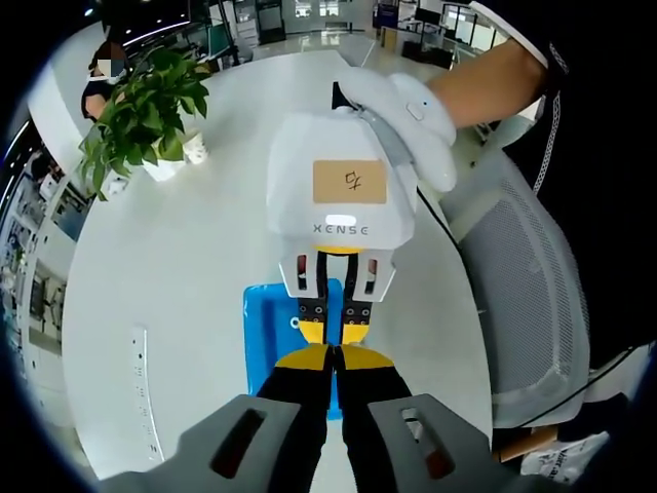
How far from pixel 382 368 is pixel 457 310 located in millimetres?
267

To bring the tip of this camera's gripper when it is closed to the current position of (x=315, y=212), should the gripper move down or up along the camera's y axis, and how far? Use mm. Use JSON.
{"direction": "up", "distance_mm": 71}

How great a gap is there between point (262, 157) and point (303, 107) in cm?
25.5

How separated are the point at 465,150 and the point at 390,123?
210.7 centimetres

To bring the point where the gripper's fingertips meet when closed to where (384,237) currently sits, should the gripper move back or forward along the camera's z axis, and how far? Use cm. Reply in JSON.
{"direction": "back", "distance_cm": 3.8}

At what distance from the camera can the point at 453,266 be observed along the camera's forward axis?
1.023 ft

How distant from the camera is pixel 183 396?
218 millimetres

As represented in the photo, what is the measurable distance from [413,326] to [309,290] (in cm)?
19.1

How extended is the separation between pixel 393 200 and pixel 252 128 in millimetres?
591

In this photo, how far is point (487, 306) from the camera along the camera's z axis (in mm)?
288

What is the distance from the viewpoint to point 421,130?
0.063 metres

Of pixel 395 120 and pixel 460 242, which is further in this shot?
pixel 460 242

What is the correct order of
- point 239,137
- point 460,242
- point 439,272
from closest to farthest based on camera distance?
1. point 439,272
2. point 460,242
3. point 239,137

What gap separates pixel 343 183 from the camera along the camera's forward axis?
0.071 m

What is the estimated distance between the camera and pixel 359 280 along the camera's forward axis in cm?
15.5

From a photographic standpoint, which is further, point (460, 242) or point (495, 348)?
point (460, 242)

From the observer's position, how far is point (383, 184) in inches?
2.77

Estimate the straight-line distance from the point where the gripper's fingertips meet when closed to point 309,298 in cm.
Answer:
5.4

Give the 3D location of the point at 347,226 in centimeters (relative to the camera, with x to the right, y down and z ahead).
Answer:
(0.5, -0.7, 7.4)

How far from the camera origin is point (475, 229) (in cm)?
33.9

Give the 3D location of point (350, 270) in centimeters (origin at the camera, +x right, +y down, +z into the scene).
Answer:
(1.3, 1.7, 16.1)

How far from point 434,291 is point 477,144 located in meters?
2.170

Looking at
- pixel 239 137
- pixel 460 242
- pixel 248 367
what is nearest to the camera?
pixel 248 367

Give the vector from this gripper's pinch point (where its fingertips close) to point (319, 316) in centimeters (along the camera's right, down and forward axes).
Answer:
(-1.4, -0.4, 4.8)

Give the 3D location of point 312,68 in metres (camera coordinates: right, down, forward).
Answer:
(-0.097, -0.865, 0.779)

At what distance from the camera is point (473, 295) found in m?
0.319

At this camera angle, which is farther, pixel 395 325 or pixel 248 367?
pixel 395 325
